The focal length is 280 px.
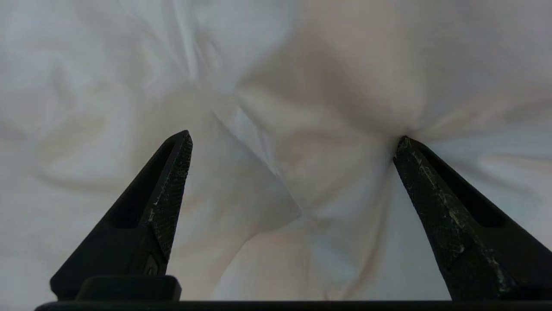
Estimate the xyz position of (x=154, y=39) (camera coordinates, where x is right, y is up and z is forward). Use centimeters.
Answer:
(-5.5, 5.2, 12.2)

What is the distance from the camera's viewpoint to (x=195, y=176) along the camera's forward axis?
139 mm

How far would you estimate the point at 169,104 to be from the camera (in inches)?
5.05

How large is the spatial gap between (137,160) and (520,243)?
14.3cm

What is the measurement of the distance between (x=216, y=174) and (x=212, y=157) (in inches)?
0.41

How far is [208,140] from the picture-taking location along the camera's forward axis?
0.13 m

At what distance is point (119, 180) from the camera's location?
0.13m

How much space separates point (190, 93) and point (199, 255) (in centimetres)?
8.7

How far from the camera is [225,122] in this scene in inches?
5.00

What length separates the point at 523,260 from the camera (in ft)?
0.22

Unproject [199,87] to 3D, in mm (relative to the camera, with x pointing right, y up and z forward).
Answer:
(-36, 32, 129)

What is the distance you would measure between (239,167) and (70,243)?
3.78 inches

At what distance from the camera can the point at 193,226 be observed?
0.487 ft

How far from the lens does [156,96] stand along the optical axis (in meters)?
0.13

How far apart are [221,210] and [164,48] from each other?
3.26 inches

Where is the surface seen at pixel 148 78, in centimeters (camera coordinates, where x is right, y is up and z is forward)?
(-5.8, 3.5, 12.4)

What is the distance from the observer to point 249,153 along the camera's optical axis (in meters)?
0.13
